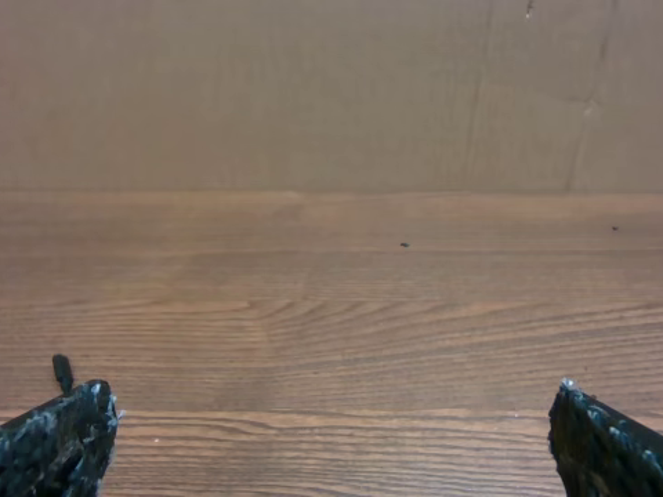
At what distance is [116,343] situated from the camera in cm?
36.4

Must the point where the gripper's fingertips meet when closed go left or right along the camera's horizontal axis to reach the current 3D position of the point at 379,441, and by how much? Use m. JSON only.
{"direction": "right", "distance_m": 0.029}

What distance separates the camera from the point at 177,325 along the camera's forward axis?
38.1 cm

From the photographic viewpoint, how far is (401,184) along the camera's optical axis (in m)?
0.623

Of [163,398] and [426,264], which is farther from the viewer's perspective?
[426,264]

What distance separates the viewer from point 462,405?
0.305 meters

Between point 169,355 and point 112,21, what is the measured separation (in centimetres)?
42.3

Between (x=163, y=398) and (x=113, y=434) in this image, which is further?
(x=163, y=398)

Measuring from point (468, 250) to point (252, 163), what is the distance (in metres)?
0.312

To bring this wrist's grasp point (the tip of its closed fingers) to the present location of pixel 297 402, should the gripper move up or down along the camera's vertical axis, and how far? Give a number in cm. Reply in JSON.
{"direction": "down", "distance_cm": 7.2}

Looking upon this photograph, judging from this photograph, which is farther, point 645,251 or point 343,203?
point 343,203

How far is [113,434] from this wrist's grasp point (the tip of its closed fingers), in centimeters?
4.9

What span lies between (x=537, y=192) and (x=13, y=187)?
741 mm

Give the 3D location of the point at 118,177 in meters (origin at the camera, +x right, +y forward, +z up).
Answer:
(-0.297, 0.630, 0.099)

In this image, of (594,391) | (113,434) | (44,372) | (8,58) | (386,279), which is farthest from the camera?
(8,58)

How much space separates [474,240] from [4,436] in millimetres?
483

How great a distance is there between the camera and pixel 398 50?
54.2 centimetres

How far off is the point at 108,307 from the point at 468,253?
35.8 cm

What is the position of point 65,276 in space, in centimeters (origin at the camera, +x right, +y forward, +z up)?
(-26.3, 44.7, -2.8)

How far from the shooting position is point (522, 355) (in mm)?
345

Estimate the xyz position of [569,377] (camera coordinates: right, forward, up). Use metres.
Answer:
(0.175, 0.324, -0.095)

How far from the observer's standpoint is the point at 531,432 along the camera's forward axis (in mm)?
284

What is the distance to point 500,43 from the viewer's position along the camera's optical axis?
53.4 centimetres

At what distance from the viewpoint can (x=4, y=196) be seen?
62.5 cm

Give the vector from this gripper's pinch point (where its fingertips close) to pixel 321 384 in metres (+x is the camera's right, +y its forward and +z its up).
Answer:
(-0.008, 0.228, -0.064)

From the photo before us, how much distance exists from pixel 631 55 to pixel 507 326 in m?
0.406

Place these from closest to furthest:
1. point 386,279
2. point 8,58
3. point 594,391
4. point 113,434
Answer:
point 113,434 < point 594,391 < point 386,279 < point 8,58
